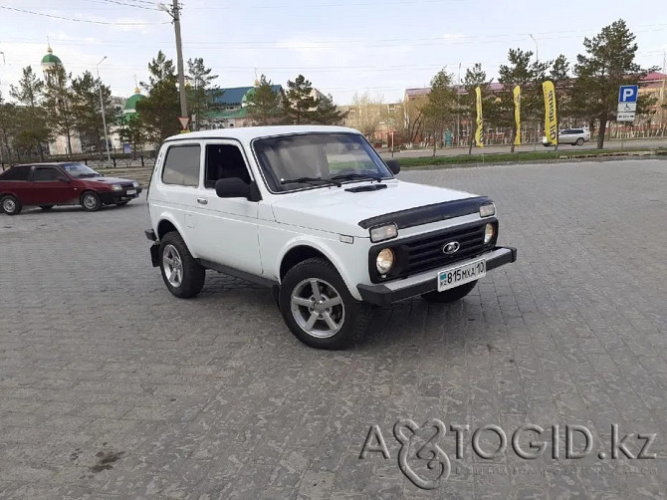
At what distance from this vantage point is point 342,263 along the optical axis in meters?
4.07

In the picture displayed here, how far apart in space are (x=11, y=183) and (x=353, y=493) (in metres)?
17.9

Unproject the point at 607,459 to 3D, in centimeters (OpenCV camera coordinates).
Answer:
(148, 113, 283)

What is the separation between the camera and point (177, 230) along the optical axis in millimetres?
6133

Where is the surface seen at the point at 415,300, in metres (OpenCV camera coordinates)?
(0.90, 0.55, 5.76)

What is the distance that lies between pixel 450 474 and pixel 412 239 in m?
1.80

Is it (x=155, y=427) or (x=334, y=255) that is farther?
(x=334, y=255)

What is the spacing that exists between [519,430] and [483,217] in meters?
2.03

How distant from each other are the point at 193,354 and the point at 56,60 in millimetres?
87902

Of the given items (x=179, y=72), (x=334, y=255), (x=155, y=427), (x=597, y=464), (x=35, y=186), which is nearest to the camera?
(x=597, y=464)

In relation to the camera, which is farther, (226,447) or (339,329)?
(339,329)

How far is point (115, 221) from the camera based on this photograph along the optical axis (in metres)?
13.8

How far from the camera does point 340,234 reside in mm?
4031

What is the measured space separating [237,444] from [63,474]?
956 mm

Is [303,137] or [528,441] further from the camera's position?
[303,137]

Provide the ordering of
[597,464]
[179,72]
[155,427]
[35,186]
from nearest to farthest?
[597,464] → [155,427] → [35,186] → [179,72]

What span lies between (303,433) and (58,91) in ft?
187

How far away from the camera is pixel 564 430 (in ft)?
10.2

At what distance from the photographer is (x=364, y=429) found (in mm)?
3240

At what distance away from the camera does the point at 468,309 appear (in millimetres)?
5406

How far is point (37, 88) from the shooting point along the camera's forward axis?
53.3 meters

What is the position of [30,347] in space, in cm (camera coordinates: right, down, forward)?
(-285, 91, 492)

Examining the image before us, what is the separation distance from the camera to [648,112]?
4012 centimetres
